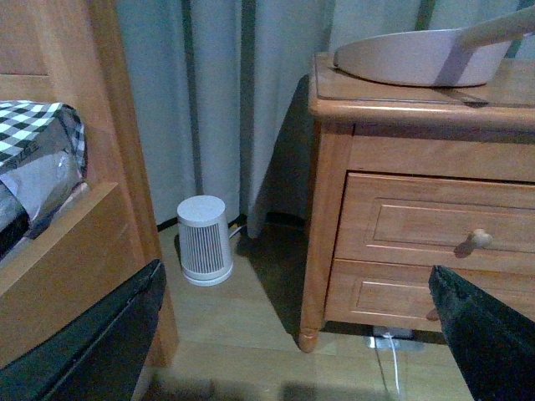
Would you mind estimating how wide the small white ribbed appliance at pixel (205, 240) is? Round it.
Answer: 0.12 metres
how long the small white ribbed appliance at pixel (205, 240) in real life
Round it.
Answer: 0.22 metres
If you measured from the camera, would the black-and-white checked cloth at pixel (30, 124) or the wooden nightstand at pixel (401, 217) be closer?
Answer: The black-and-white checked cloth
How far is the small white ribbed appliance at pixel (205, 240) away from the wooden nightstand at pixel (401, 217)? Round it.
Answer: 0.46 metres
